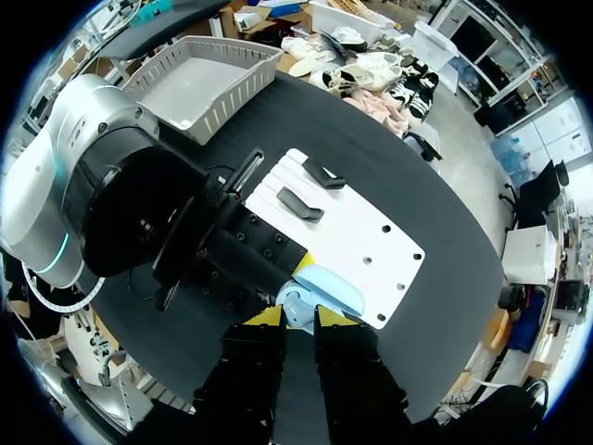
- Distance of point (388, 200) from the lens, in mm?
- 312mm.
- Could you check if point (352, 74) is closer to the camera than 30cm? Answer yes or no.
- No.
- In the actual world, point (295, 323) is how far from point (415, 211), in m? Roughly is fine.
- 0.31m.
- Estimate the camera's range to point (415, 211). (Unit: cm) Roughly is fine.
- 32cm.
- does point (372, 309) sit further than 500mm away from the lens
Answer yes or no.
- No.
